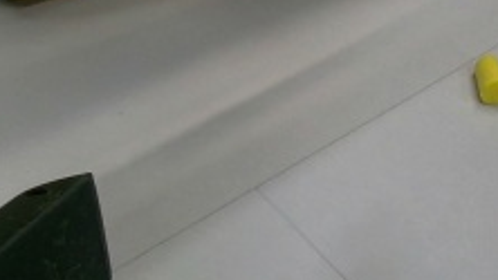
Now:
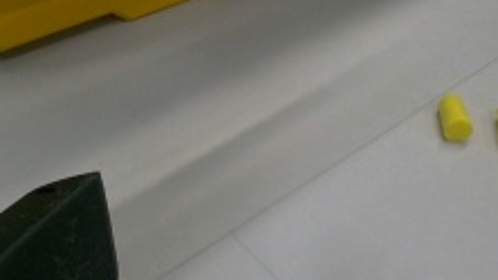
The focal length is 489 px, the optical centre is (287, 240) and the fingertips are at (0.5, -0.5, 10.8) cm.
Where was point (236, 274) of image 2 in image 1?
[261, 230]
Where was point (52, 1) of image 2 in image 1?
out of view
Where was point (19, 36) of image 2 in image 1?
out of view
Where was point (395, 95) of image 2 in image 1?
[430, 55]
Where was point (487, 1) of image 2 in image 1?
out of view
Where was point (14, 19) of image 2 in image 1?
out of view
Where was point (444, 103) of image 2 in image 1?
[481, 65]
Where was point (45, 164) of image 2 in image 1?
[64, 113]
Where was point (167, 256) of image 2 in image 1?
[189, 209]
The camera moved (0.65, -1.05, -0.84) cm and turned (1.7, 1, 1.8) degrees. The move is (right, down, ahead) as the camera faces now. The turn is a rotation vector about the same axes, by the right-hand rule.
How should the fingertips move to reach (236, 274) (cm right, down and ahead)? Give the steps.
In image 1: (261, 230)
Lens distortion: small
With the camera's turn undone = (261, 230) rotated by (-1.7, -1, -1.8) degrees = (252, 245)
Disparity in y = 245 − 274 = -29 px
Pixels from centre = 245 − 240 = 5 px
Depth = (focal length × move down − pixels from centre × move ahead) / disparity = (489 × (-1.05) − 5 × (-0.84)) / (-29) = (-513.45 − (-4.2)) / (-29) = -509.25 / (-29) = 17.6 cm
Right of the camera = (x − centre x) × depth / focal length = (236 − 287) × 17.6 / 489 = -1.8 cm
Down from the camera = (y − centre y) × depth / focal length = (274 − 240) × 17.6 / 489 = 1.2 cm
From the fingertips = (right, down, depth) − fingertips = (-1.8, 1.2, 17.6) − (0.5, -0.5, 10.8) = (-2.3, 1.7, 6.8) cm
Between the fingers? no
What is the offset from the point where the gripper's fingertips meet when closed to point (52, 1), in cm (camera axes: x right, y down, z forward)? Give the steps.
In image 1: out of view, so can't triangulate
Estimated depth ≈ 22.1 cm
Right of the camera ≈ -10.7 cm
Down from the camera ≈ -11.0 cm
From the fingertips = (right, down, depth) − fingertips = (-10.7, -11.0, 22.1) − (0.5, -0.5, 10.8) = (-11.2, -10.5, 11.3) cm
Between the fingers? no
